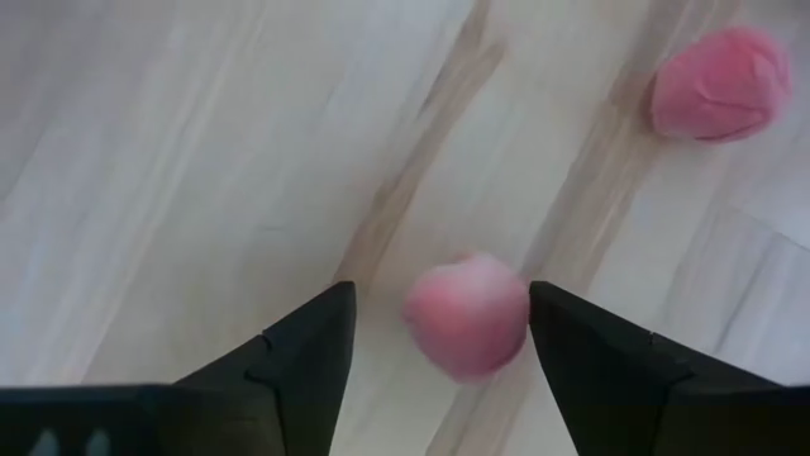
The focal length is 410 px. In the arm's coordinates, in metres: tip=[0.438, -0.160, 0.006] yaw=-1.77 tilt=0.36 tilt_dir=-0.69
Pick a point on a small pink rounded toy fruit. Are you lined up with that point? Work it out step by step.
Small pink rounded toy fruit: at (722, 95)
Going straight down, the gripper lands at: (446, 303)
Offset right in the image ≈ 0.067 m
Offset up in the image ≈ 0.053 m
Image right, in the arm's axes = (cos(yaw), sin(yaw)) = (cos(-1.77), sin(-1.77)) = (-0.198, -0.980)
Image up, in the arm's axes = (-sin(yaw), cos(yaw)) = (0.980, -0.198)
Move = offset right × image right + offset up × image up = 0.067 × (-0.198, -0.980) + 0.053 × (0.980, -0.198) = (0.039, -0.076) m
Target = tip + move = (0.438, -0.160) + (0.039, -0.076) = (0.477, -0.236) m
Distance to move = √(0.039² + (-0.076)²) = 0.085 m
Lined up (within 0.02 m)? 0.085 ≥ 0.02, so no
